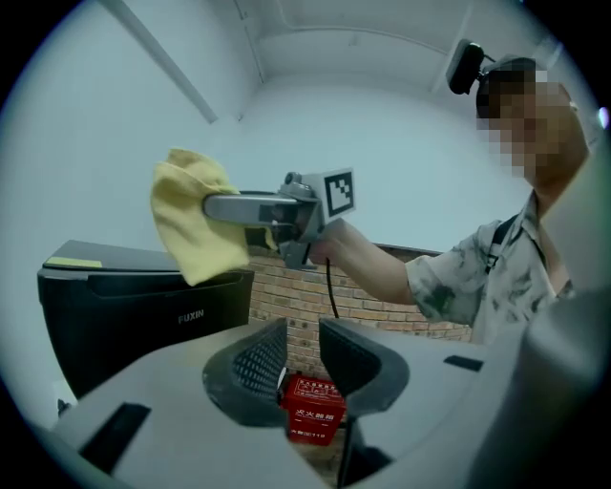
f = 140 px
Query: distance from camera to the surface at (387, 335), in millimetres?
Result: 69 mm
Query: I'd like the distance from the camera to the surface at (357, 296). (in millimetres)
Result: 803 mm
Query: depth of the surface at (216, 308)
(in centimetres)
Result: 25.5 cm
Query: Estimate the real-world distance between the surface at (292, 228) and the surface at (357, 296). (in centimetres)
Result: 77.5 cm
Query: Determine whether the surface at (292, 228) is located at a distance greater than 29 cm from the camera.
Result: no
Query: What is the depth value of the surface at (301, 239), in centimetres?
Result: 18.1 cm
